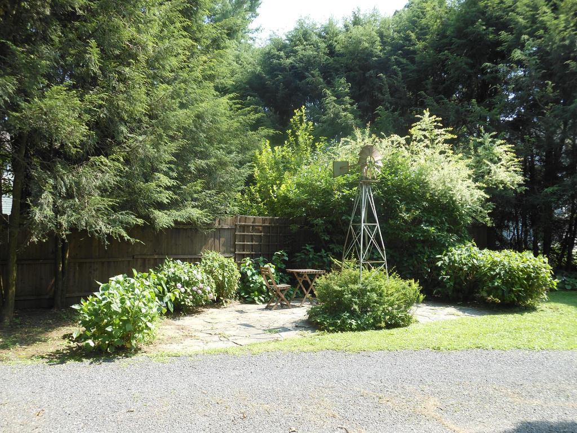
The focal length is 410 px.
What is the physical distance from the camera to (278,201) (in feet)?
33.3

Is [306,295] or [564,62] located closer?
[306,295]

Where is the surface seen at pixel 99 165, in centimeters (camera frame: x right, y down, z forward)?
(-267, -72, 582)

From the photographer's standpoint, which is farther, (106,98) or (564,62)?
(564,62)

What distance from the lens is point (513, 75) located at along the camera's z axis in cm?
1195

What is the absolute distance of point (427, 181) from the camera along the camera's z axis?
897 cm

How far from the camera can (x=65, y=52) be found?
566 centimetres

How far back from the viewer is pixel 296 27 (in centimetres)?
1719

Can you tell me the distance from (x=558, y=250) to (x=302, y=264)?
848 cm

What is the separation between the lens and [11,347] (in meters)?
4.80

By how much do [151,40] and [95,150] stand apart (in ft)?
6.40

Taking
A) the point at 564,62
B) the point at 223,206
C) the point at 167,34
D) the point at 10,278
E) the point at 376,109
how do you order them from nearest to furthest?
the point at 10,278 → the point at 167,34 → the point at 223,206 → the point at 564,62 → the point at 376,109

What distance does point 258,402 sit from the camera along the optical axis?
10.7 ft

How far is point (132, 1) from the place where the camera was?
19.8ft

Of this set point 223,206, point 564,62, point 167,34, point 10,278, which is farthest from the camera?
point 564,62

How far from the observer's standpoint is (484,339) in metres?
5.22

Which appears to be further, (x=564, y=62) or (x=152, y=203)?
(x=564, y=62)

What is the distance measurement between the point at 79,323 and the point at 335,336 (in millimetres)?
3080

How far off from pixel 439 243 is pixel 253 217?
4096mm

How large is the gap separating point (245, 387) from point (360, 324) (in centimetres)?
262

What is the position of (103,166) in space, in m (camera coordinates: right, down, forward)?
(-2.66, -0.73, 5.93)

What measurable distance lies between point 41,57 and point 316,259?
6.30 m

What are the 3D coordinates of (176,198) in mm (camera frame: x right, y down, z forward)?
(-2095, -331, 7688)
